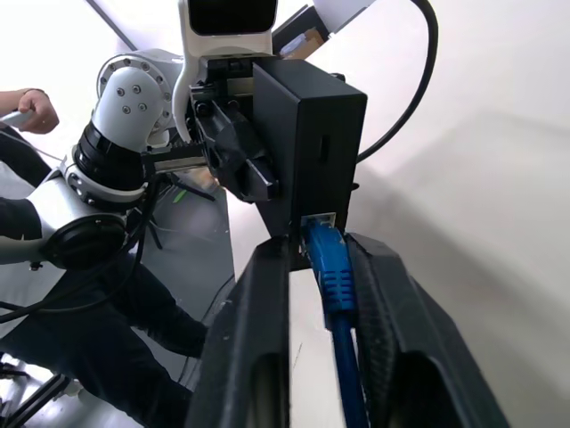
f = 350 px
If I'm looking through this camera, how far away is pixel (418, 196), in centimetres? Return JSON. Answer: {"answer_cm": 25.8}
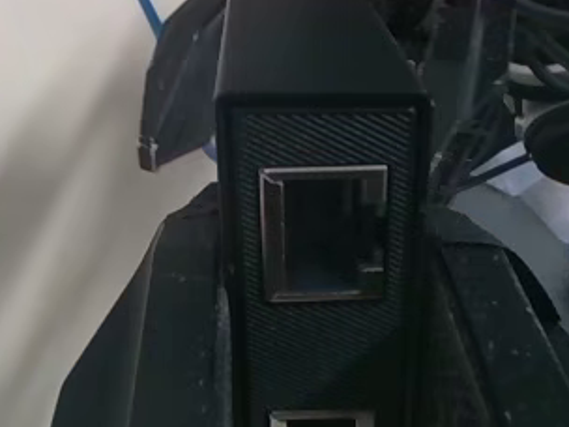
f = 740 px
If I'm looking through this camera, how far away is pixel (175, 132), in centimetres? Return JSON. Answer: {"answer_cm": 16.0}
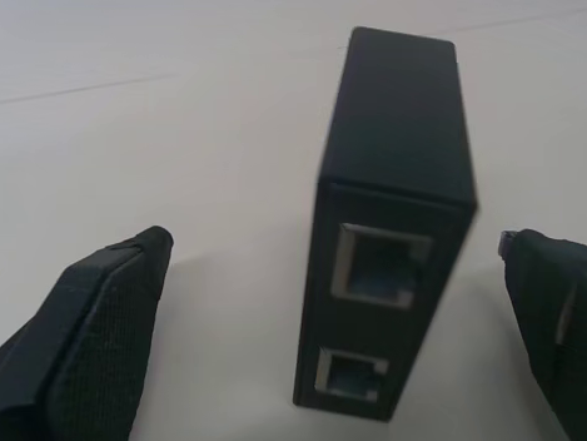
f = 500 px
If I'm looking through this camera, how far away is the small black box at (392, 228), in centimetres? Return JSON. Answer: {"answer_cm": 6.5}
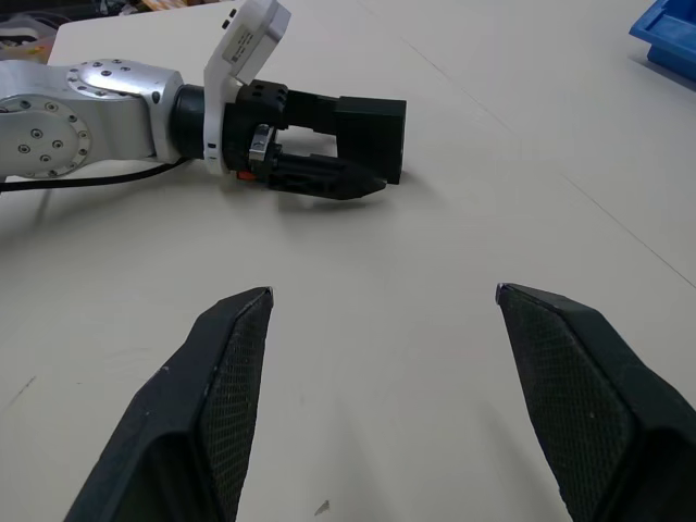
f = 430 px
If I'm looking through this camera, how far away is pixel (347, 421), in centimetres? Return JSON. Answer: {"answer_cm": 19.4}
